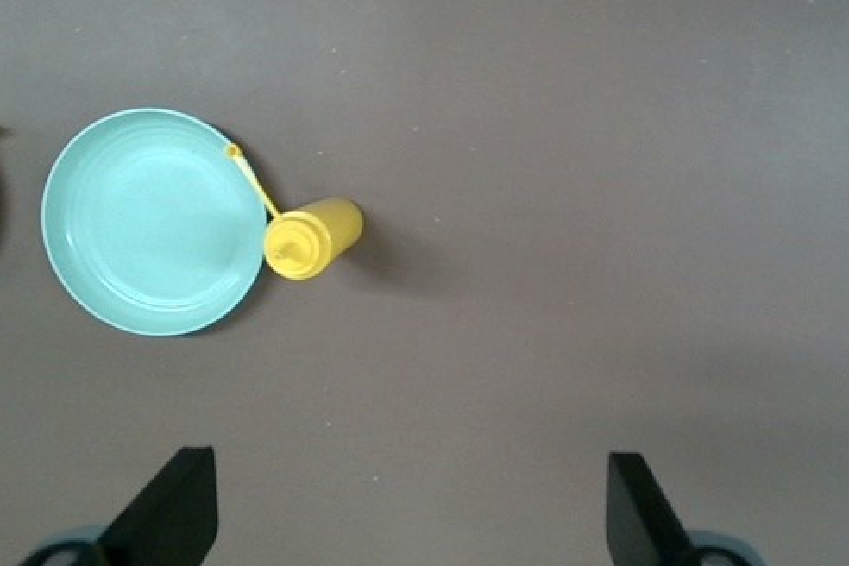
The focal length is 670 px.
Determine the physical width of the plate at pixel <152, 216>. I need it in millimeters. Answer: About 183 millimeters, judging by the image.
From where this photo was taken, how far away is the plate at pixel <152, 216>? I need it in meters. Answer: I'd estimate 0.591 meters.
